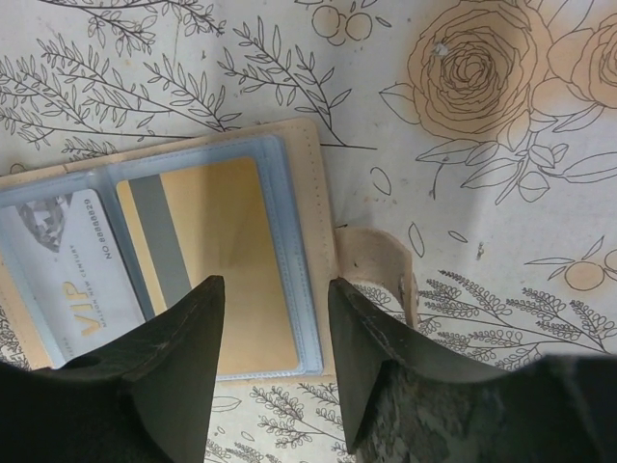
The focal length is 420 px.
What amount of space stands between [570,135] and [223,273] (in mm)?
124

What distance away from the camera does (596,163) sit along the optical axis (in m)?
0.134

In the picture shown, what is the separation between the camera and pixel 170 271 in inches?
6.36

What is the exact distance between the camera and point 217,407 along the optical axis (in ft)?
0.620

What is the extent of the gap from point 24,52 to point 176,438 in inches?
6.11

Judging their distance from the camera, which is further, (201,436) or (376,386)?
(201,436)

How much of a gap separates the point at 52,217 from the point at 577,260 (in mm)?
197

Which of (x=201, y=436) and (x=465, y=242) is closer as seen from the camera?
(x=201, y=436)

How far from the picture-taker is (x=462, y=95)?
0.134 meters

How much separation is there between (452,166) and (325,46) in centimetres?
5.7

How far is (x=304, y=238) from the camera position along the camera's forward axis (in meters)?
0.153

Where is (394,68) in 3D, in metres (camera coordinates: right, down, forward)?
(0.027, -0.052, 0.134)

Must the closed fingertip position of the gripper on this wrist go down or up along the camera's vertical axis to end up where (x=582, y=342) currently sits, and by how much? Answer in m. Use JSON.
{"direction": "down", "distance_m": 0.019}

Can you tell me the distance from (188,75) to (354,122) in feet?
0.199

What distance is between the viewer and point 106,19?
0.470ft

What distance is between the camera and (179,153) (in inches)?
5.76

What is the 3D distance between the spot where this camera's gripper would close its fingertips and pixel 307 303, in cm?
1.8

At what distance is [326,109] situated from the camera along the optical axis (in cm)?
14.1

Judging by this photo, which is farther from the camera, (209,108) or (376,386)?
(209,108)

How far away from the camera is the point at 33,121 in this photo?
160 mm

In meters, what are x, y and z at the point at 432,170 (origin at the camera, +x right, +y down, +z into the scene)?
(0.041, -0.020, 0.142)

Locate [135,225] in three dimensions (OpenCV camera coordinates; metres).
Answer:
(-0.068, -0.002, 0.158)

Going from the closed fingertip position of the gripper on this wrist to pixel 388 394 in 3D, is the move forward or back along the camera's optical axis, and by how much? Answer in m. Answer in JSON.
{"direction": "back", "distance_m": 0.080}

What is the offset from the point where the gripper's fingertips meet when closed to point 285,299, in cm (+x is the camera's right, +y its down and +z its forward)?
(0.3, 0.6, 1.1)

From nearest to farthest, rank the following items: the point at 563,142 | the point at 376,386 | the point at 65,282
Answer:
the point at 376,386, the point at 563,142, the point at 65,282

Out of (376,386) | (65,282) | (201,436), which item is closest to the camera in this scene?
(376,386)

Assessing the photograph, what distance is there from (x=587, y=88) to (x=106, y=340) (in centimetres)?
20.0
